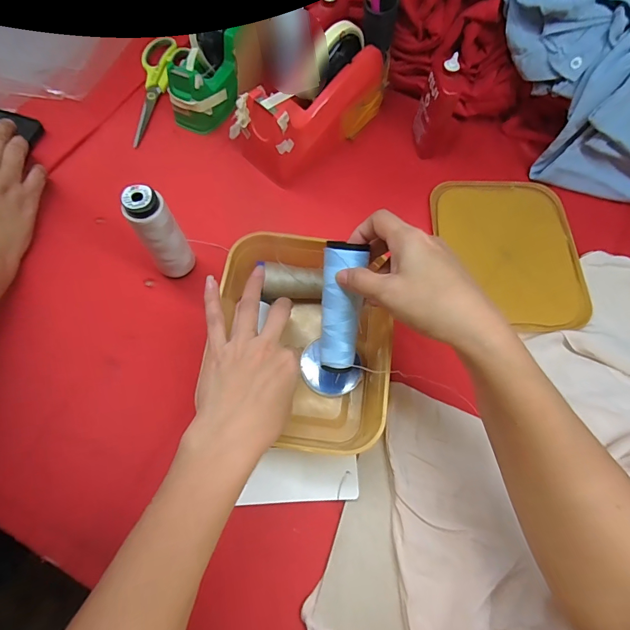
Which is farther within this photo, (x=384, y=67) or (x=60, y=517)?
(x=384, y=67)

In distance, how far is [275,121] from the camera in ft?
1.328

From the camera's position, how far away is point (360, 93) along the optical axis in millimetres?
465

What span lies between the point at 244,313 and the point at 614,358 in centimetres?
38.8

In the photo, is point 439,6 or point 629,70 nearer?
point 629,70

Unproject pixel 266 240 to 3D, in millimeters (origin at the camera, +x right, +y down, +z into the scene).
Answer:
(-47, -73, 375)

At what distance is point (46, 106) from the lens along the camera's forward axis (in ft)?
1.662

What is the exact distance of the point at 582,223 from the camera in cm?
47.0

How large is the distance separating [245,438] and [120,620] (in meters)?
0.115

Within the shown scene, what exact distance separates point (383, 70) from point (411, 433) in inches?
17.22

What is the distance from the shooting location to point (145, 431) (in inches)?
15.42

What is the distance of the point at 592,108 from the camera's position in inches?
16.02

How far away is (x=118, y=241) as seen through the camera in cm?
43.6

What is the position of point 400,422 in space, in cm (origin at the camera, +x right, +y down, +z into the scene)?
(8.4, 10.6, 37.6)

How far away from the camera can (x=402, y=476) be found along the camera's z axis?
35.8 centimetres

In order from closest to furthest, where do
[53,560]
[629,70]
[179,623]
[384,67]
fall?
[179,623] → [53,560] → [629,70] → [384,67]

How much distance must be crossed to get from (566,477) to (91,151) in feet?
1.930

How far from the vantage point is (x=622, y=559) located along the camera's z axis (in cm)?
22.2

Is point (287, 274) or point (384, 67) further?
point (384, 67)

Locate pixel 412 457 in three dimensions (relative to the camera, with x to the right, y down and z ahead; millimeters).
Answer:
(94, 137, 368)

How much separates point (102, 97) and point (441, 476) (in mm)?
623

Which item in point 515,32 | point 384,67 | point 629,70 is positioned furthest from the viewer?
point 384,67

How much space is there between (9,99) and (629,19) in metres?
0.720
